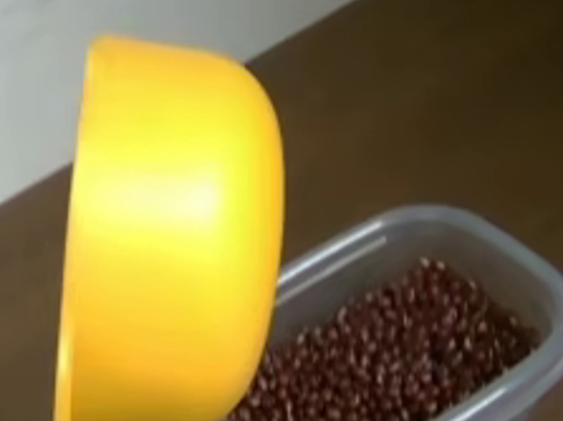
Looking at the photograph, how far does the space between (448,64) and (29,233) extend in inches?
12.84

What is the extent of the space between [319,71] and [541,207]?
21.8 centimetres

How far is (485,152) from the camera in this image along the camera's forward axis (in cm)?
56.1

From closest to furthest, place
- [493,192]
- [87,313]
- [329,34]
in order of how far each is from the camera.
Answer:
[87,313] → [493,192] → [329,34]

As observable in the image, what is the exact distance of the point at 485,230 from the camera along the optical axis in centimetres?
41.1

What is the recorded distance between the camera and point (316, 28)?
71.4 cm

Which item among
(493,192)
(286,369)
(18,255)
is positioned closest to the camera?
(286,369)

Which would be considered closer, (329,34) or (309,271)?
(309,271)

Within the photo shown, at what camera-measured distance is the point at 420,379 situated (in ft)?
1.284

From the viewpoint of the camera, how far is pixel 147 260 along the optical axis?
9.7 centimetres

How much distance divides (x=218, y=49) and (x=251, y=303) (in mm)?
598

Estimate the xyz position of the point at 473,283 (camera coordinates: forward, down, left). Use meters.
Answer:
(0.427, 0.036, -0.089)

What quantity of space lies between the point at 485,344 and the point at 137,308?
0.325m

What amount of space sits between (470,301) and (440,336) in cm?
2.4

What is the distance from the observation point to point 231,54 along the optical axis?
0.694m

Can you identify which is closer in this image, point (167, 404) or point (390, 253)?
point (167, 404)

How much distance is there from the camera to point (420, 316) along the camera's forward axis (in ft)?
1.382

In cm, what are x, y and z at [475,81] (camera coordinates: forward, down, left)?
(61.5, -8.5, -12.6)

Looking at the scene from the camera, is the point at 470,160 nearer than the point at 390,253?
No

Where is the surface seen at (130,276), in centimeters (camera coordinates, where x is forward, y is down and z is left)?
(9.6, 0.8, 1.8)

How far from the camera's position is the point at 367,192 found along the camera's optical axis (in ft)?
1.830

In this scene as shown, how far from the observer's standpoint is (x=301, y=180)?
0.581m
